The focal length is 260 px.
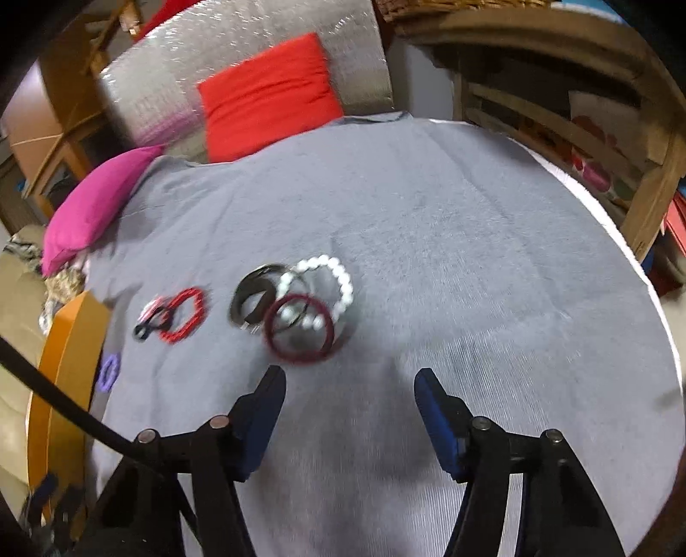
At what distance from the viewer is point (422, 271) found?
20.1 centimetres

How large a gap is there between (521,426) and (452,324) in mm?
84

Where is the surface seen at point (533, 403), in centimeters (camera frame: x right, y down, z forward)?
(11.6, 6.3, 12.6)

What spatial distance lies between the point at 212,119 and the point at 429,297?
2.667 ft

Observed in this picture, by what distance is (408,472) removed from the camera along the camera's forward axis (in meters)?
0.123

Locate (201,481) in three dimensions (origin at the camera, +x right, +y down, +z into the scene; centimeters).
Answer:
(-3.8, 4.7, 4.9)

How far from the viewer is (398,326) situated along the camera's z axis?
179mm

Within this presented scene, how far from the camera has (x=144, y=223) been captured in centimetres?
42.8

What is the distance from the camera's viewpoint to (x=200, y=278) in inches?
10.17

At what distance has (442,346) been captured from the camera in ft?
0.536

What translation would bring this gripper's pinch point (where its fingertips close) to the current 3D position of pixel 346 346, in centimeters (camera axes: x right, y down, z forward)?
(-0.1, -0.6, 4.9)

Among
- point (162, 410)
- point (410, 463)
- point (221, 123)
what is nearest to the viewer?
point (410, 463)

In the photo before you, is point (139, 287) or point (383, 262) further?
point (139, 287)

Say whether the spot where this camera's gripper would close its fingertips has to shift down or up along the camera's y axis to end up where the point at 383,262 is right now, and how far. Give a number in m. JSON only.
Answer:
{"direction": "up", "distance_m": 0.069}

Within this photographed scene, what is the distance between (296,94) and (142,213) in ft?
1.595

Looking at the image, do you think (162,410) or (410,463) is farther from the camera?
(162,410)

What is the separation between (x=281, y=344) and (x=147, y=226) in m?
0.487

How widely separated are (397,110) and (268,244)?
82.0 cm

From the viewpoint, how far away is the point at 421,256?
21.0 centimetres

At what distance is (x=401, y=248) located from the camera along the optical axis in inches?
8.59

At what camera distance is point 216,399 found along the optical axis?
0.172m

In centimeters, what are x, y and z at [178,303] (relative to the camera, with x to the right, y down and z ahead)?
(-17.6, 0.1, 23.5)

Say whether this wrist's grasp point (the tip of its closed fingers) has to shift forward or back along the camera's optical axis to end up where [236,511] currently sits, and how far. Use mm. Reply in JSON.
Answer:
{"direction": "back", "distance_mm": 86}

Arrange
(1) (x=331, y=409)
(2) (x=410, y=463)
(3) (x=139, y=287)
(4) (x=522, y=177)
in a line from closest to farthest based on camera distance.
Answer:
(2) (x=410, y=463)
(1) (x=331, y=409)
(4) (x=522, y=177)
(3) (x=139, y=287)

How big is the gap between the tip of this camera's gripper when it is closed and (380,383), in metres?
0.038

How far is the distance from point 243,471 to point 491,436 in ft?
0.256

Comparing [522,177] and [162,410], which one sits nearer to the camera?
[162,410]
